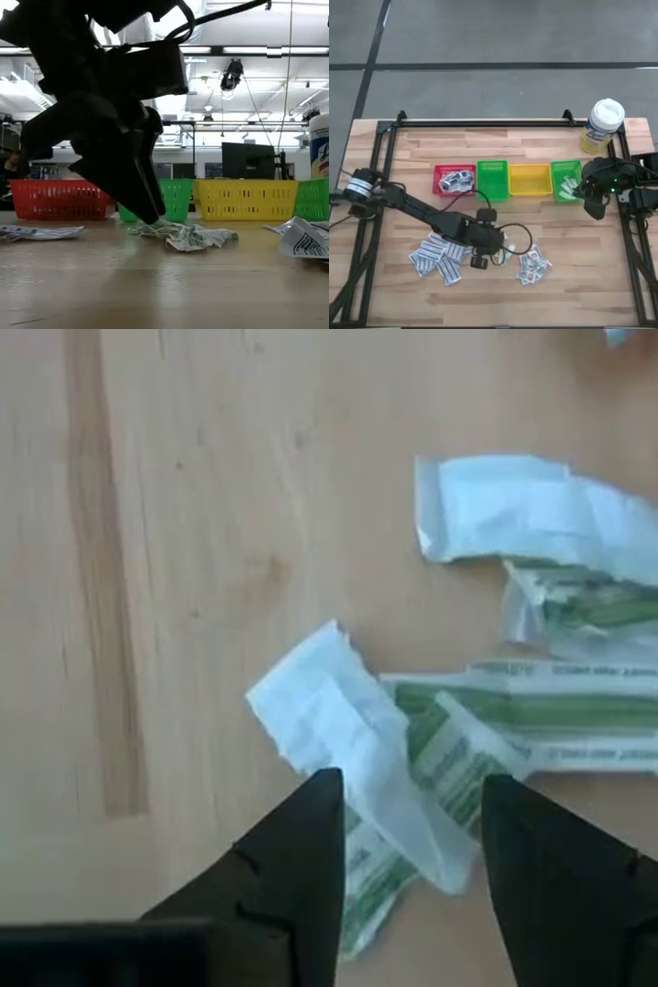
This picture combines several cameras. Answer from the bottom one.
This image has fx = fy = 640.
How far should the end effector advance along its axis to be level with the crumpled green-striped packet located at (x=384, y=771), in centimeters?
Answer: 1.2 centimeters.
